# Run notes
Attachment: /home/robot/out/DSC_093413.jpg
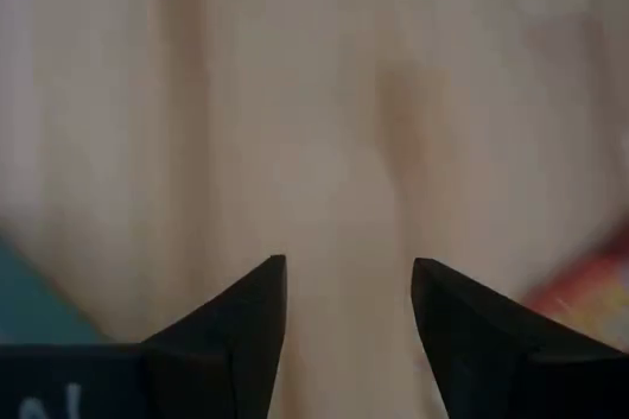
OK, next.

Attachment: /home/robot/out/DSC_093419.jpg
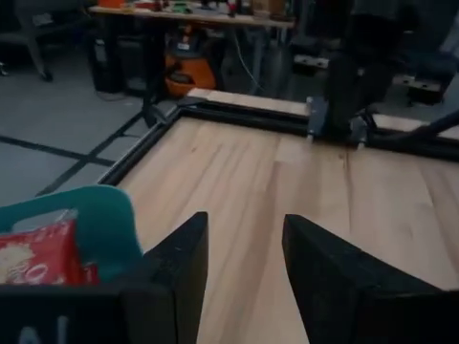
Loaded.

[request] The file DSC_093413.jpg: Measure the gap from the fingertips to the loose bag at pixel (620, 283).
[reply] approx. 18.6 centimeters
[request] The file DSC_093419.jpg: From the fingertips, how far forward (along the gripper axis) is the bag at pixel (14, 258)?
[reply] approx. 12.3 centimeters
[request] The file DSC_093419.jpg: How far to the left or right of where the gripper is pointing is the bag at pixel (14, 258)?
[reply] 18.6 centimeters left
